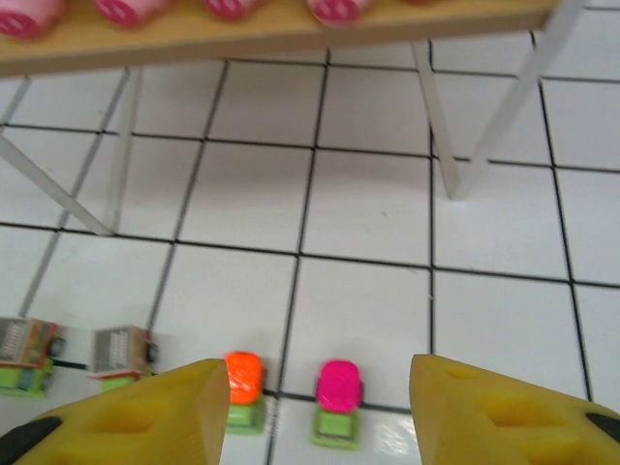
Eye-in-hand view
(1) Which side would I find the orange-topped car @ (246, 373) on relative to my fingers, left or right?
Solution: left
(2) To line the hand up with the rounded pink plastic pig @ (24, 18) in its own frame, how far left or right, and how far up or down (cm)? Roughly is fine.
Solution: 12 cm left, then 8 cm up
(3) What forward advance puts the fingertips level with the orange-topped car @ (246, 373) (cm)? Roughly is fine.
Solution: 10 cm
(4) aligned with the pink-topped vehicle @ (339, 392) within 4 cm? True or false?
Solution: false
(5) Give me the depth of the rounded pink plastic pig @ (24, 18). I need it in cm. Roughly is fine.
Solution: 16 cm
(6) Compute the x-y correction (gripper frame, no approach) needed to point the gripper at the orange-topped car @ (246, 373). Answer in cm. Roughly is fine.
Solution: 4 cm left, then 10 cm down
